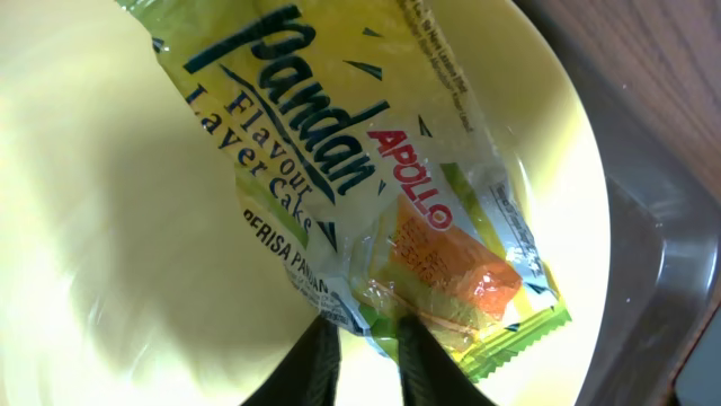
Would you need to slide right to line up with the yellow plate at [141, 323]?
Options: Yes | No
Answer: No
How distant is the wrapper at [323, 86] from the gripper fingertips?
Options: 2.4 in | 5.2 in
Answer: 2.4 in
